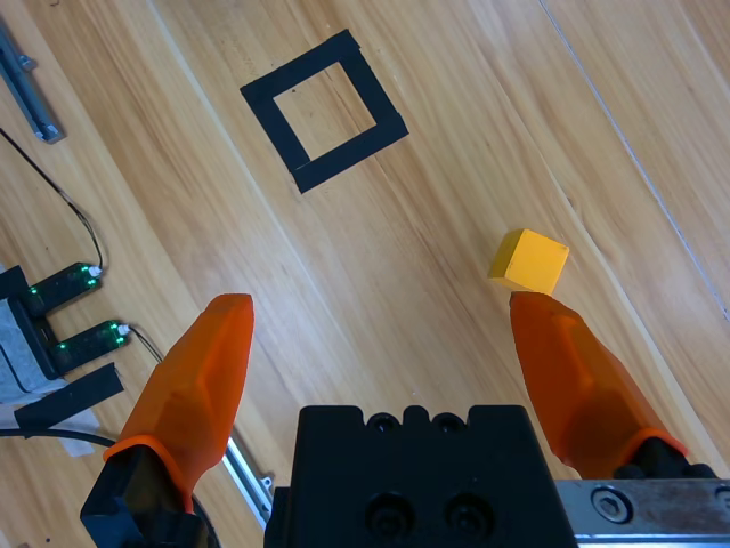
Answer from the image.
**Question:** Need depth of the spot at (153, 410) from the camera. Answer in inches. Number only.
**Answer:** 3.6

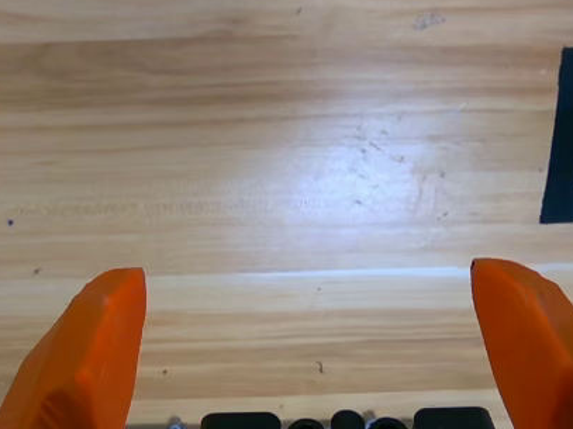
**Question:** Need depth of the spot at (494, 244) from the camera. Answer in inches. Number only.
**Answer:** 13.7

